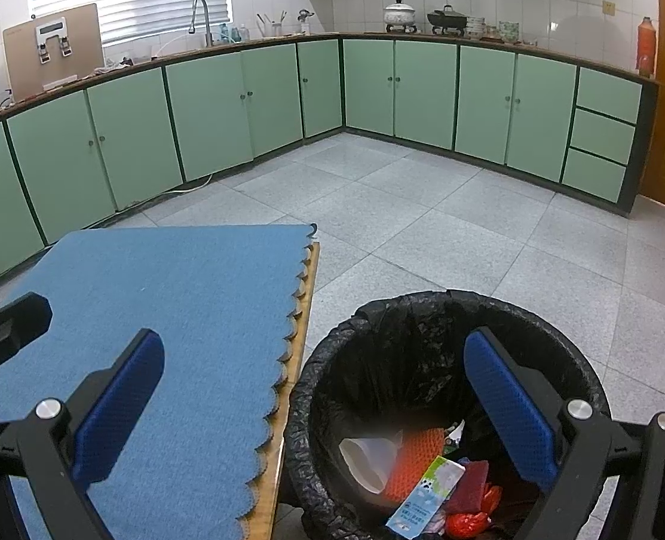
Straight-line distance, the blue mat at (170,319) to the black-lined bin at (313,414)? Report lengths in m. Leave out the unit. 0.241
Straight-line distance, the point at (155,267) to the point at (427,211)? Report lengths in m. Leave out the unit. 1.371
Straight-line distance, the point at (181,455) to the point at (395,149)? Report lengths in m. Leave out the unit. 2.342
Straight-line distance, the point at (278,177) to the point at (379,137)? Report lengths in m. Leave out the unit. 0.914
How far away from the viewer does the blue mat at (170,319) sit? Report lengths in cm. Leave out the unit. 46.0
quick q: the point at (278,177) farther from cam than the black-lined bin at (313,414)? yes
